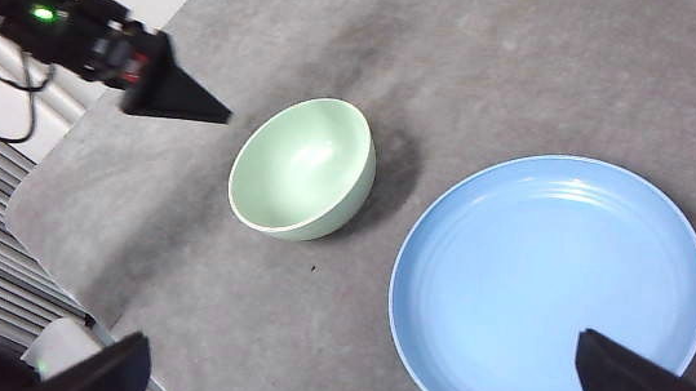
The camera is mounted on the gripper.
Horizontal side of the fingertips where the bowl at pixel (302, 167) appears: left
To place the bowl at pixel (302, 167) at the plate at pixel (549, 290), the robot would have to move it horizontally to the right in the image.
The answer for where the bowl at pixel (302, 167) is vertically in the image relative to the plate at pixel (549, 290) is up.
